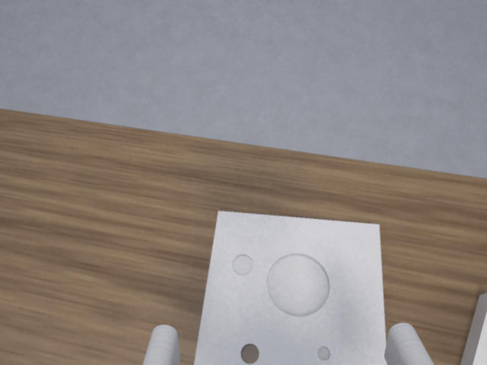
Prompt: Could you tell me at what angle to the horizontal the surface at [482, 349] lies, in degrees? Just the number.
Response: 1

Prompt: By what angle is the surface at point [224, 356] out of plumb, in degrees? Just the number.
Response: 90

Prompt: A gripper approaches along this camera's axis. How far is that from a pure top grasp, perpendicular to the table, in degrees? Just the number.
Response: 27

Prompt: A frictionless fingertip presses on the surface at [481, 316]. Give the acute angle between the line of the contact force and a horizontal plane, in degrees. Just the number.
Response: 1

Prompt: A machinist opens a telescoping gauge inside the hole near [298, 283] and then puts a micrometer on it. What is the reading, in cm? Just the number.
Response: 4

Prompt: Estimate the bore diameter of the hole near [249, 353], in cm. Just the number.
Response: 1

